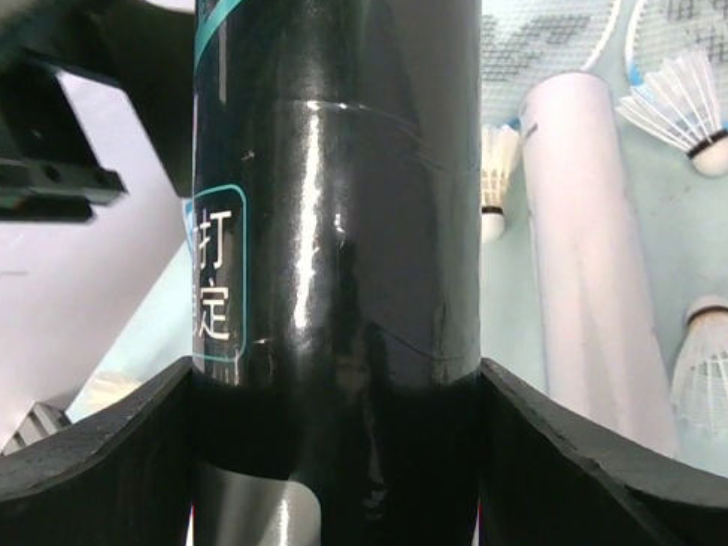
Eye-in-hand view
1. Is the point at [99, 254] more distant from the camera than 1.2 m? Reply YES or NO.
NO.
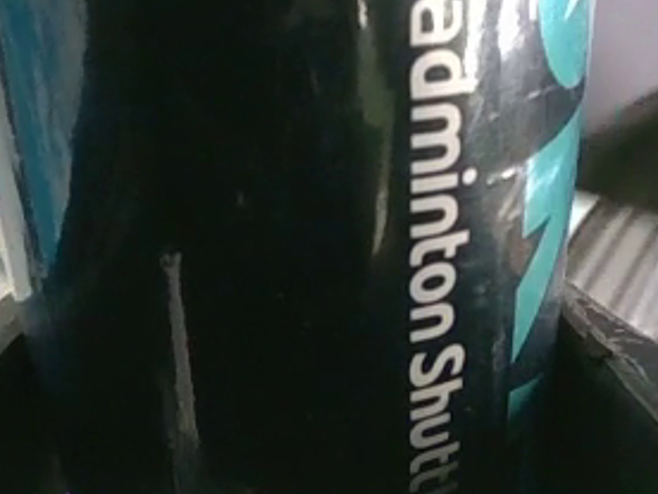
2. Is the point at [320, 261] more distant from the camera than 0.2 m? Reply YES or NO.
NO.
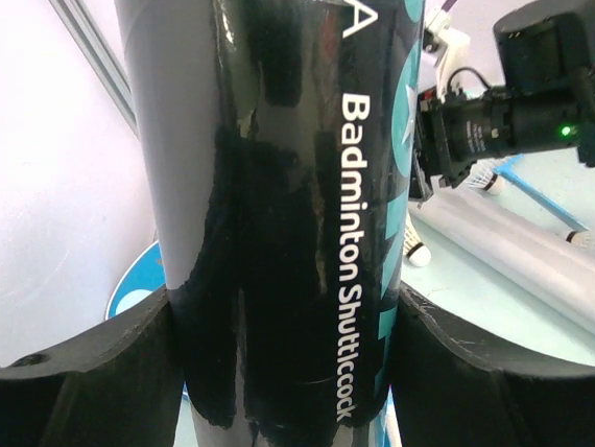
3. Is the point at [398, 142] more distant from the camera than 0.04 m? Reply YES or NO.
YES.
